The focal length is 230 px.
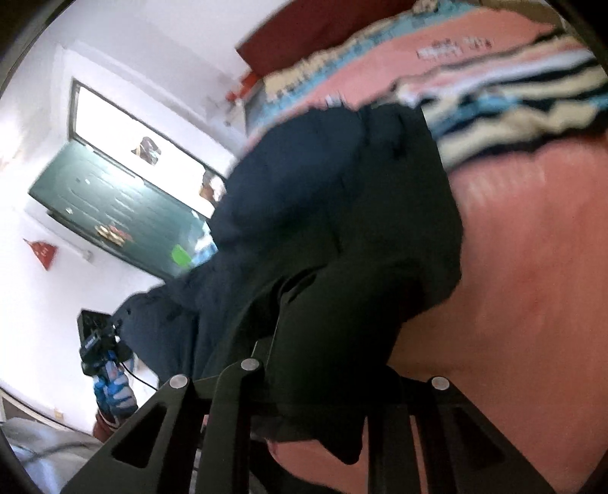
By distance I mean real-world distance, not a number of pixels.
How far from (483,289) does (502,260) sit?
0.094 feet

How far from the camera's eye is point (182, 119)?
47.38 inches

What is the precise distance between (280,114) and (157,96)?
3.039ft

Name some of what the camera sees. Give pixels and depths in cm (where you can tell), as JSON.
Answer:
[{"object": "jacket", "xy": [342, 213]}, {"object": "green door", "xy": [114, 213], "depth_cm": 156.3}]

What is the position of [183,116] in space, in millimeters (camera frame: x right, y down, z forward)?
(-853, -969, 1196)

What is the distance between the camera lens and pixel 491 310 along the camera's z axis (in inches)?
4.96

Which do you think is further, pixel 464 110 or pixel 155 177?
pixel 155 177

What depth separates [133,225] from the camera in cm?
169.9

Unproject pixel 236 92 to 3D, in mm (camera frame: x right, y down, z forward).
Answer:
(-565, -1282, 1386)

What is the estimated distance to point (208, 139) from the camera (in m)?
1.37

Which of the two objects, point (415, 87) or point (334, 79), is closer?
point (415, 87)

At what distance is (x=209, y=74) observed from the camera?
4.408ft

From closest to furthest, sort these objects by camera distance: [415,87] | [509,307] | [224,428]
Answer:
[224,428], [509,307], [415,87]

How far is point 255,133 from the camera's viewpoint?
1.18 meters

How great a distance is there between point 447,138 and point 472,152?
5.2cm

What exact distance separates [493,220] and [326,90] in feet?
2.96

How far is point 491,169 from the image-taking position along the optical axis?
17.1 cm

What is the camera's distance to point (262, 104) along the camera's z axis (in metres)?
1.52
